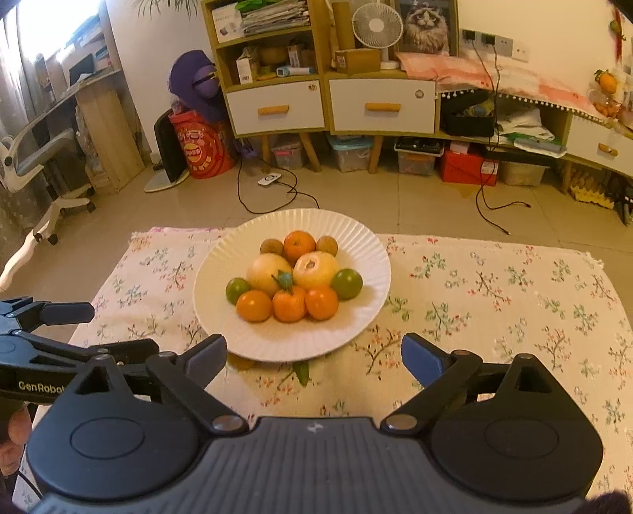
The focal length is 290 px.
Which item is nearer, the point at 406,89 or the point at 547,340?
the point at 547,340

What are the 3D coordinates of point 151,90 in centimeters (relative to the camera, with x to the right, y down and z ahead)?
(-88.9, -97.5, 120.5)

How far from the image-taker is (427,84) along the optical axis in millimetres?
773

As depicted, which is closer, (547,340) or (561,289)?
(547,340)

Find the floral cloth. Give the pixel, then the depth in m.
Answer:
(494,300), 0.284 m

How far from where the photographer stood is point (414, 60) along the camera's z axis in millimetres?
777

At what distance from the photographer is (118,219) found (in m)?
1.207

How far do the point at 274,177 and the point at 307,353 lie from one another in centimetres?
103.2

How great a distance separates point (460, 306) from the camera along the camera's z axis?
0.287 meters

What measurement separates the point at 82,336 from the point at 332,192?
3.000ft

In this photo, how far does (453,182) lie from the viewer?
1011 millimetres

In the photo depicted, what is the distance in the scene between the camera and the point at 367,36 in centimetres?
79.2

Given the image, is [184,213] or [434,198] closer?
[434,198]

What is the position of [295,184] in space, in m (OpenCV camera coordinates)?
(-0.072, -0.326, 1.112)

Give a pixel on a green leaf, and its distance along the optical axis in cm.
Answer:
[301,372], 26.7 cm

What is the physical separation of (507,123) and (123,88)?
194.4 cm

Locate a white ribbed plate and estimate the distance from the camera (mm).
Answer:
(213, 300), 300 mm

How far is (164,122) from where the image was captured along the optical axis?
3.546 feet

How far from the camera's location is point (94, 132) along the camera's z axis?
116.0 cm

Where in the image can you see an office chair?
[35, 157]

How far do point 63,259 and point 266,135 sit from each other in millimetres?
1180
